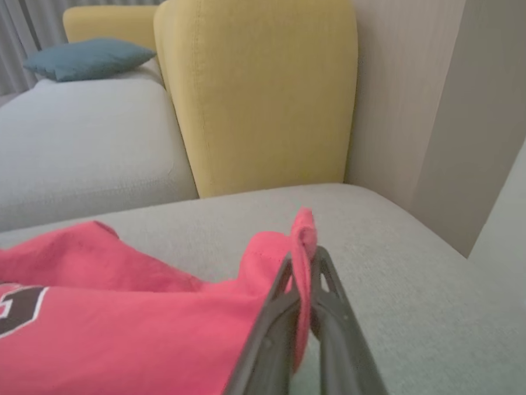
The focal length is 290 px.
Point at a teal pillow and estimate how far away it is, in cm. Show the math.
Pixel: (94, 59)
Opposite edges: (24, 66), (154, 52)
Size in pixels = sqrt((154 - 24)**2 + (66 - 52)**2) = 131 px
True size ~ 60.7 cm
Depth = focal length * true size / size in pixels = 290 * 60.7 / 131 = 134.4 cm
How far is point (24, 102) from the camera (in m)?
0.888
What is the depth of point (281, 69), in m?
0.450
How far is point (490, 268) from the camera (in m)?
0.645
